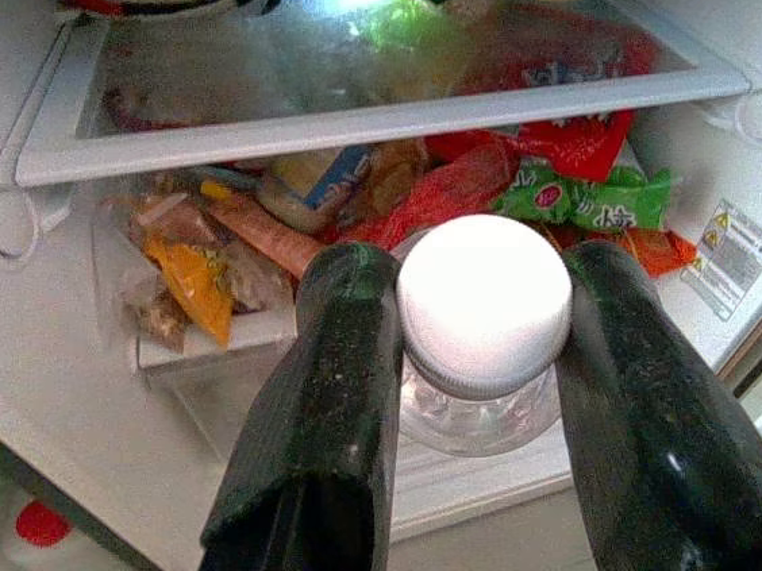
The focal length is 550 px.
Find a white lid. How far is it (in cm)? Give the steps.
Pixel: (481, 286)
Edges: (484, 215), (484, 398)
Size in the image = 398 - 215 = 183 px
Actual size ≈ 2.9 cm
Depth = focal length × actual size / size in the image = 550 × 2.9 / 183 = 8.7 cm
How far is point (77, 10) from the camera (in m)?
0.479
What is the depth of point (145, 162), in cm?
34.9
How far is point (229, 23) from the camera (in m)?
0.543
